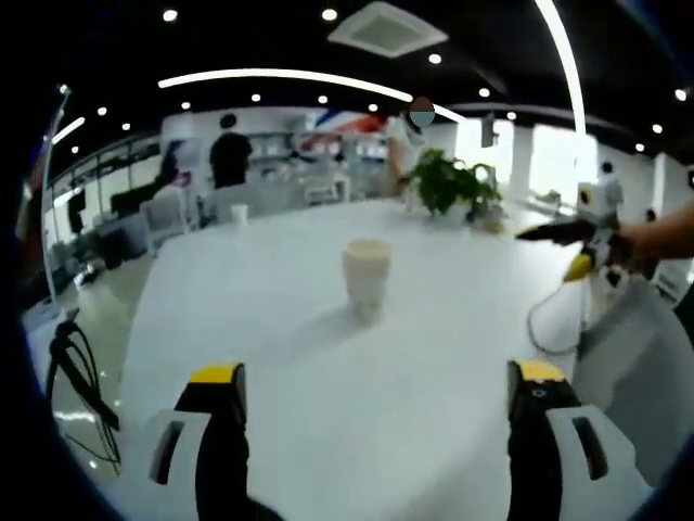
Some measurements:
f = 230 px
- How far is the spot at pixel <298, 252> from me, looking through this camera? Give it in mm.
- Approx. 583 mm
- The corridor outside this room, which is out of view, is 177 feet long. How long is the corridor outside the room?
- The corridor is 177 feet long.
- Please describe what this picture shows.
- A wide-angle view past two black, white and yellow gripper jaws shows a white table with a pale cup and a leafy plant on it, in a bright room with people in the background.
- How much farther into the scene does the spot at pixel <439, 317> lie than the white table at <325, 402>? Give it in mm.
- Approx. 139 mm
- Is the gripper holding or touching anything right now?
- No, the gripper's jaws are open and not holding anything.
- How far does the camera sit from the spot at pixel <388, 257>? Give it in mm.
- Approx. 296 mm
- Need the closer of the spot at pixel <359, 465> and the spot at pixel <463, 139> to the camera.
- The spot at pixel <359, 465>
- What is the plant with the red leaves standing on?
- The plant's leaves are green, not red, and it is at the far side of the white table.
